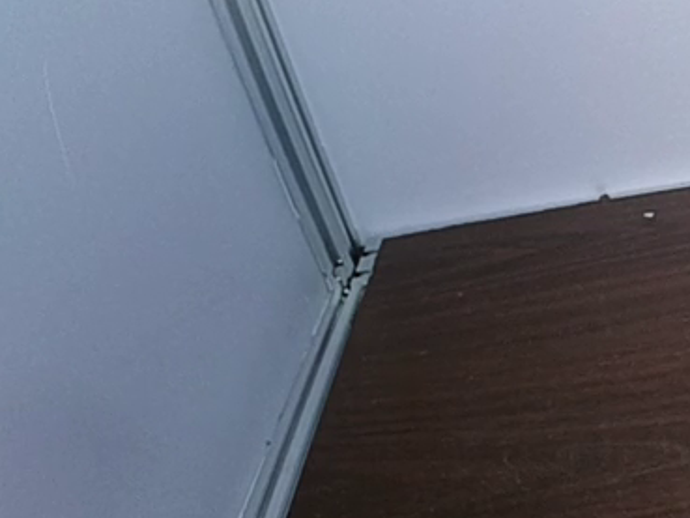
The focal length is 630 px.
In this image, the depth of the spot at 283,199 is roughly 19.2 inches.
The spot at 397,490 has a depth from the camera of 11.1 inches.
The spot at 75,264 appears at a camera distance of 10.8 inches.
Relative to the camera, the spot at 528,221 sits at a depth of 17.7 inches.
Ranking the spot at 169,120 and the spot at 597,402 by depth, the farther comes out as the spot at 169,120.
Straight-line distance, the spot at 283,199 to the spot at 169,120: 5.6 inches.
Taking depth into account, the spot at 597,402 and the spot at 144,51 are 12.5 inches apart.
